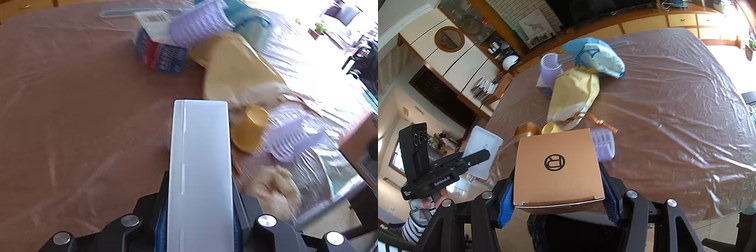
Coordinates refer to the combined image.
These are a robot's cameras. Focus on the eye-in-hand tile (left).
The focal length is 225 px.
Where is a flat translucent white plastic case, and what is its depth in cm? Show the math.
Location: (200, 191)
Endpoints: (169, 189), (232, 188)
Size in pixels = √((232 − 169)² + (189 − 188)²) = 63 px
Physical size ≈ 2.6 cm
Depth = focal length × physical size / size in pixels = 225 × 2.6 / 63 = 9.3 cm
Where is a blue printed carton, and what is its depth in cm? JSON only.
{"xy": [159, 53], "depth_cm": 25.2}
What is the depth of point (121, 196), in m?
0.175
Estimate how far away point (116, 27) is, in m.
0.318
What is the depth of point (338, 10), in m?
2.651
